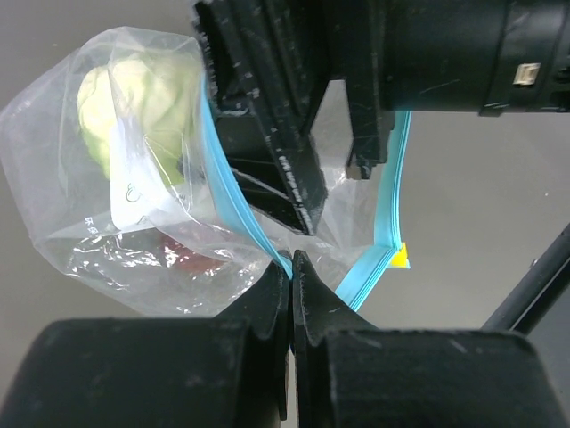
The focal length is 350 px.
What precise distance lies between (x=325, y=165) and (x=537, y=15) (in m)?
0.208

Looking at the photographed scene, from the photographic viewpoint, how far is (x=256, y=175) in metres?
0.143

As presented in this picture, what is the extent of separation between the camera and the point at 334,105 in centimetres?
29.8

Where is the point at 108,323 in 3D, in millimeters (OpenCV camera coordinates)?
(-18, 11, 35)

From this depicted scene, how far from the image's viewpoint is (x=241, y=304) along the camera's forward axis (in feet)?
0.295

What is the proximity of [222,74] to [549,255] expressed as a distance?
1.247 ft

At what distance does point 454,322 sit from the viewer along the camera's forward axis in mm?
323

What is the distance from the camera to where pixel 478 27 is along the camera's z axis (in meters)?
0.095

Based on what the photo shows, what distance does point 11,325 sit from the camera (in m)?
0.264

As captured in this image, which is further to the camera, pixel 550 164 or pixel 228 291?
pixel 550 164

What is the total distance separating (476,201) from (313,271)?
267mm

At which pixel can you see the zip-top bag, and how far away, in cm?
[72,223], 26.4 cm

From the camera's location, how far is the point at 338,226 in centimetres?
29.3

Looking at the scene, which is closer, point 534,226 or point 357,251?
point 357,251

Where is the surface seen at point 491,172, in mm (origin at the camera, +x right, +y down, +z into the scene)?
(192, -40, 328)

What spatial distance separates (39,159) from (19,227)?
0.055 metres

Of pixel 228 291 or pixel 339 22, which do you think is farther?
pixel 228 291

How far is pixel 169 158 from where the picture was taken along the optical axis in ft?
0.653
